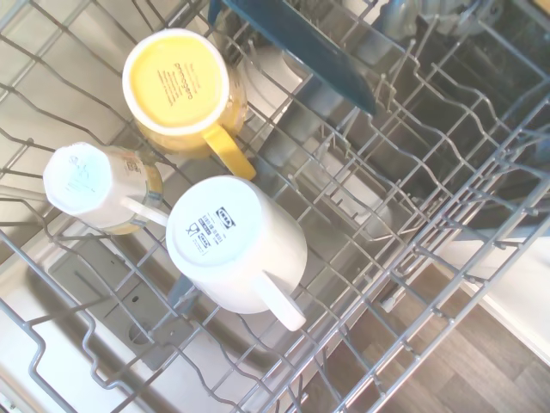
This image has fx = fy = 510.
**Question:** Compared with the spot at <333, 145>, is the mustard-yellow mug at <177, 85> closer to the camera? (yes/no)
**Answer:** Yes.

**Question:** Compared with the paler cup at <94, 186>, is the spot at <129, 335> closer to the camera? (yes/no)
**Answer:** No.

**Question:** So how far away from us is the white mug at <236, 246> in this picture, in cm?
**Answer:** ~37.7 cm.

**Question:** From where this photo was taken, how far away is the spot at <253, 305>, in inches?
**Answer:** ~16.3 in.

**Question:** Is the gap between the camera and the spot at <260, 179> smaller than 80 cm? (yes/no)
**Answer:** Yes.

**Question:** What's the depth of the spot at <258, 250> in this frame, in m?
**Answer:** ~0.375 m.

